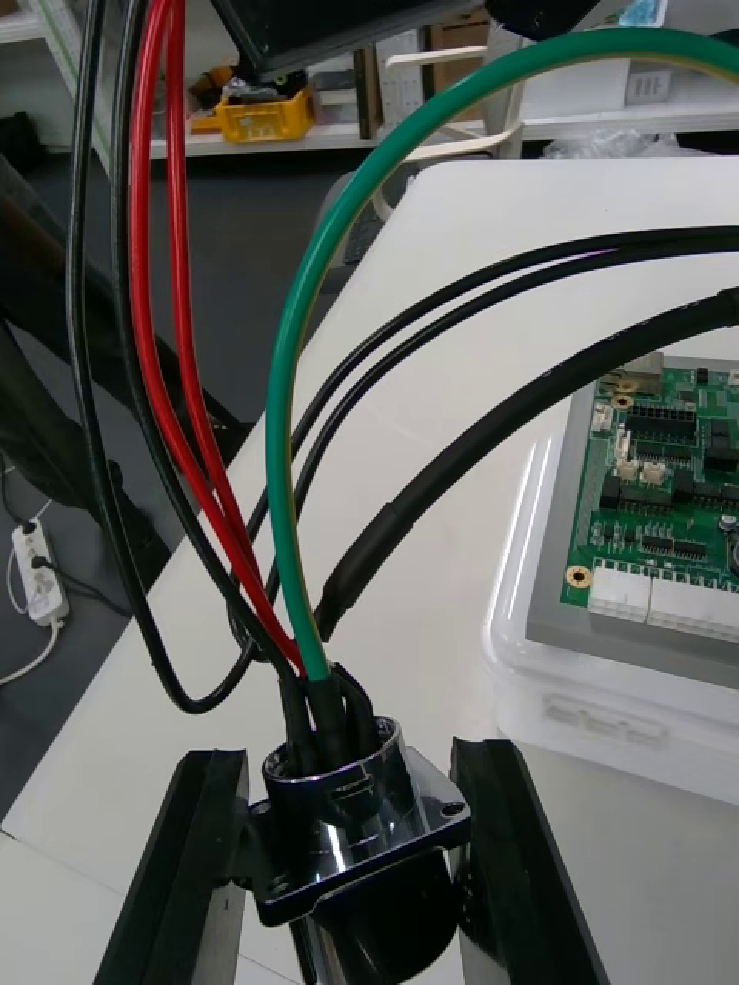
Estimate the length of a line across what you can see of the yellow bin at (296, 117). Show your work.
Actual size ≈ 41.1 cm
Edges: (221, 125), (312, 111)
Size in pixels = √((312 − 221)² + (125 − 111)²) = 92 px
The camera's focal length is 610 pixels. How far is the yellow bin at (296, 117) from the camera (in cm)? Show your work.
Depth = focal length × actual size ÷ size in pixels = 610 × 41.1 ÷ 92 = 272.5 cm
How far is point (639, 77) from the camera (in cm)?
208.2
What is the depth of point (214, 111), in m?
2.609
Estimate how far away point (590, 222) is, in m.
0.670
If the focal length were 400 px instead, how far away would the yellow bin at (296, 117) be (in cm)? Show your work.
Depth = focal length × actual size ÷ size in pixels = 400 × 41.1 ÷ 92 = 178.7 cm
